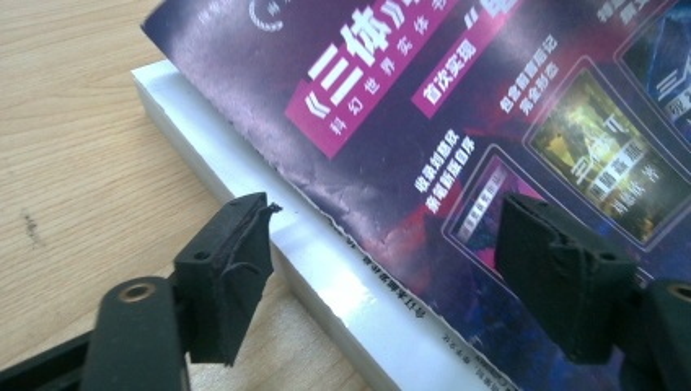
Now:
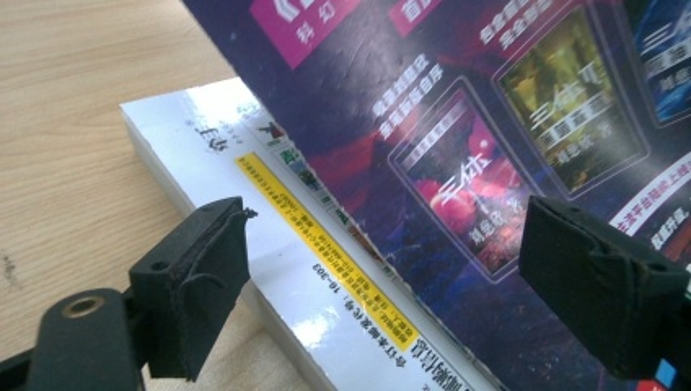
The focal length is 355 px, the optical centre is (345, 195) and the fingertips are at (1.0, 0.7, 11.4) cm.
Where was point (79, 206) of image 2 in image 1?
[94, 166]
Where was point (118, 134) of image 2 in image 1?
[128, 95]
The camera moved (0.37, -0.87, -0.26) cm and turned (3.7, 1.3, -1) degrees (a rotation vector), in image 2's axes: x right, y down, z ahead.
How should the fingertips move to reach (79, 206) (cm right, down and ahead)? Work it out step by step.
Same point in image 1: (94, 166)
Lens distortion: small
With the camera's turn undone = (94, 166) rotated by (-3.7, -1.3, 1) degrees = (83, 184)
Shift in y = 184 − 206 = -22 px
Pixels from centre = 184 − 195 = -11 px
Depth = (focal length × move down − pixels from centre × move ahead) ÷ shift = (355 × (-0.87) − (-11) × (-0.26)) ÷ (-22) = (-308.85 − 2.86) ÷ (-22) = -311.71 ÷ (-22) = 14.2 cm
Right of the camera ≈ -10.8 cm
Down from the camera ≈ 0.4 cm
Offset = (right, down, depth) − fingertips = (-10.8, 0.4, 14.2) − (1.0, 0.7, 11.4) = (-11.8, -0.3, 2.8) cm
Would closing now pinch that exact spot? no
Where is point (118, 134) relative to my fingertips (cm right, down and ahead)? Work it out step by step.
Same point in image 1: (128, 95)
Lens distortion: small
With the camera's turn undone = (128, 95) rotated by (-3.7, -1.3, 1) degrees = (122, 114)
Shift in y = 114 − 134 = -20 px
Pixels from centre = 114 − 195 = -81 px
Depth = (focal length × move down − pixels from centre × move ahead) ÷ shift = (355 × (-0.87) − (-81) × (-0.26)) ÷ (-20) = (-308.85 − 21.06) ÷ (-20) = -329.91 ÷ (-20) = 16.5 cm
Right of the camera ≈ -10.7 cm
Down from the camera ≈ -2.9 cm
Offset = (right, down, depth) − fingertips = (-10.7, -2.9, 16.5) − (1.0, 0.7, 11.4) = (-11.7, -3.6, 5.1) cm
Would closing now pinch that exact spot? no
